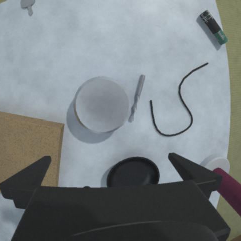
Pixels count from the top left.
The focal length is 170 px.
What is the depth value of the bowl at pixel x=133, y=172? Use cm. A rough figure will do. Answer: The bowl at pixel x=133, y=172 sits about 31 centimetres away.
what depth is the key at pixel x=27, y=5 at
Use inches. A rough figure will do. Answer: It's 9 inches away.
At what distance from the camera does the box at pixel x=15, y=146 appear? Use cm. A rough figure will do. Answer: I'd estimate 24 centimetres.
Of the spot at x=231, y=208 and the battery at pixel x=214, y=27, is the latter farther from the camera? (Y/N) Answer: N
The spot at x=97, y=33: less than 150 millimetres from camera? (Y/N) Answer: N
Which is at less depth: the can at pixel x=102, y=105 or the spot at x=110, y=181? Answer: Pretty sure it's the can at pixel x=102, y=105.
